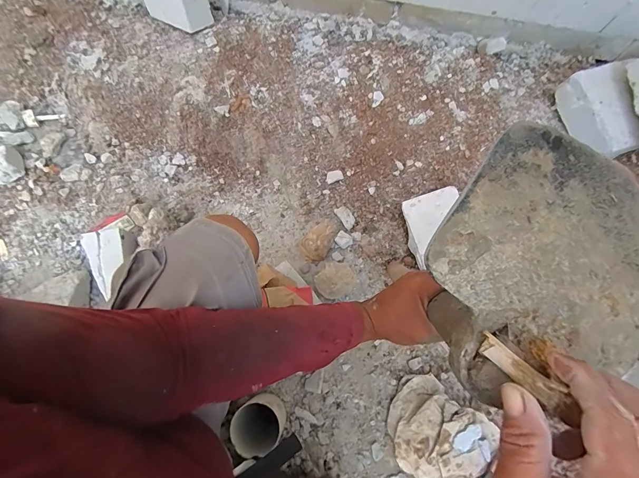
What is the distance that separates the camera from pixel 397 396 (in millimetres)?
702

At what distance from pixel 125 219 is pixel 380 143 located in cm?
67.3

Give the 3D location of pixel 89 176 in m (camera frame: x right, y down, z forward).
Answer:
(-0.602, -0.164, 0.847)

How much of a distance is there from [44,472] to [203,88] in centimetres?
84.6

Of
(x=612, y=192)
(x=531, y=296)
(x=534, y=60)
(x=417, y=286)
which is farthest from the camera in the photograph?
(x=534, y=60)

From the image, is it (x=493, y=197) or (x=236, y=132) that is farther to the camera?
(x=236, y=132)

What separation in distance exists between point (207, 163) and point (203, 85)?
19.7 cm

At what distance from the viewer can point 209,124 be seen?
83.2 centimetres

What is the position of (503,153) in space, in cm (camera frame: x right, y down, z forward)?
(15.4, -7.1, 27.0)

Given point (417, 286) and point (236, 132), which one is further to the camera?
point (236, 132)

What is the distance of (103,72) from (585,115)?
119.4 cm

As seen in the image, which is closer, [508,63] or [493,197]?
[493,197]

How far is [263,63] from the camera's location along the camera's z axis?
84.0 cm

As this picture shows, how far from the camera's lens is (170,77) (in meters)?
0.839

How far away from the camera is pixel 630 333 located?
234mm

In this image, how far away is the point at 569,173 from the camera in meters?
0.267

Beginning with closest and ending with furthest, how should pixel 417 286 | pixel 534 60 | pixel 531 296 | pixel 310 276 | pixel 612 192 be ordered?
1. pixel 531 296
2. pixel 612 192
3. pixel 417 286
4. pixel 310 276
5. pixel 534 60

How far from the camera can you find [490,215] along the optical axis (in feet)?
0.817

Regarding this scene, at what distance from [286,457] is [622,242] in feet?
1.478

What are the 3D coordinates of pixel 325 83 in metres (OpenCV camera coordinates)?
(0.016, -0.402, 0.834)

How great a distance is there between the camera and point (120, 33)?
0.887 m

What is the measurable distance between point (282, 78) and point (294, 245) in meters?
0.434

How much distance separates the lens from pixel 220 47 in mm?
837
